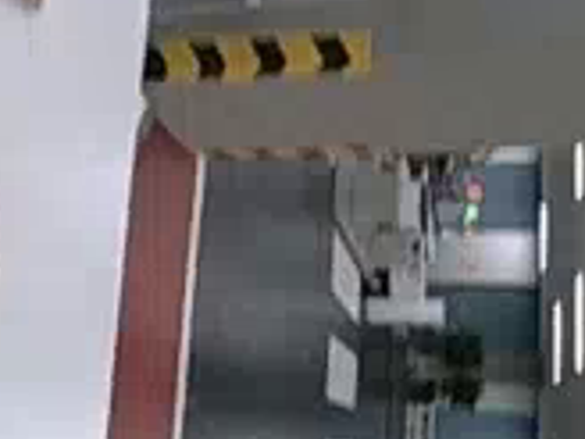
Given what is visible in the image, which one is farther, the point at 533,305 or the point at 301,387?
the point at 533,305

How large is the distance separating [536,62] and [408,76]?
13.99 inches

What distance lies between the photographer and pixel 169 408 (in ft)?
9.780

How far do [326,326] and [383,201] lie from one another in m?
1.398

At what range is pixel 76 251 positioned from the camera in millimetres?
516

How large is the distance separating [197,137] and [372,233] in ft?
18.038

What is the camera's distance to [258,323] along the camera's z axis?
4.270 metres

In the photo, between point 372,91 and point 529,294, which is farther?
point 529,294

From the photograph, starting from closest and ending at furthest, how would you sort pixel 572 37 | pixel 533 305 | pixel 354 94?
pixel 572 37
pixel 354 94
pixel 533 305

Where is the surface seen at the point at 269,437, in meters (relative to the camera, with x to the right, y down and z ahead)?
(-0.144, 1.299, 4.533)

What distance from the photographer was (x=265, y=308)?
175.15 inches

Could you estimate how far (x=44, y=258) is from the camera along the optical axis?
1.564 ft

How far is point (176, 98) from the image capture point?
2588mm

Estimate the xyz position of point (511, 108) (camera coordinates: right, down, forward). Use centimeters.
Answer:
(68.4, -34.3, 255.6)

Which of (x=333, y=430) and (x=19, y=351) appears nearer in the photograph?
(x=19, y=351)

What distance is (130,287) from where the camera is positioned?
2616mm

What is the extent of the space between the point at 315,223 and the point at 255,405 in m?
2.020

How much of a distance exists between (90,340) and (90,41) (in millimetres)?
209

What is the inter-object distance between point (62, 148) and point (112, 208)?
8.4cm

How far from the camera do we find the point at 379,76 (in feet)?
7.822

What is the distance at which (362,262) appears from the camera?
8418 mm

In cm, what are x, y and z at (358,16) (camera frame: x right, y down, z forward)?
(18.0, -57.6, 229.9)

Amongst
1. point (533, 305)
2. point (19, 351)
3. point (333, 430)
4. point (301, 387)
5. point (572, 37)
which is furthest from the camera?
point (533, 305)
